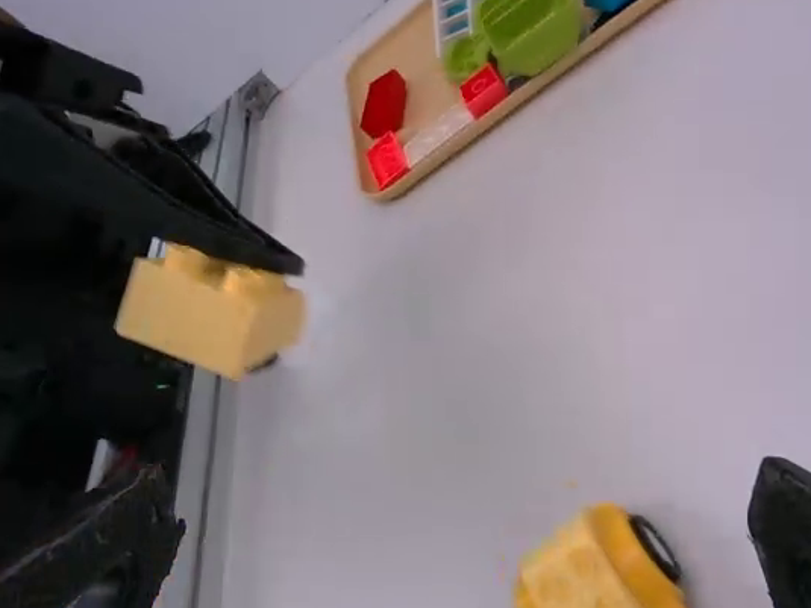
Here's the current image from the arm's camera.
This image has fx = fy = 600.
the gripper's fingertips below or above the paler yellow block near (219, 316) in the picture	below
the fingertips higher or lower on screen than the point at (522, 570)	higher
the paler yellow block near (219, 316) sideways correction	left 0.06 m
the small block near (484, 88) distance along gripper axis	0.37 m
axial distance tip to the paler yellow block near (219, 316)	0.05 m
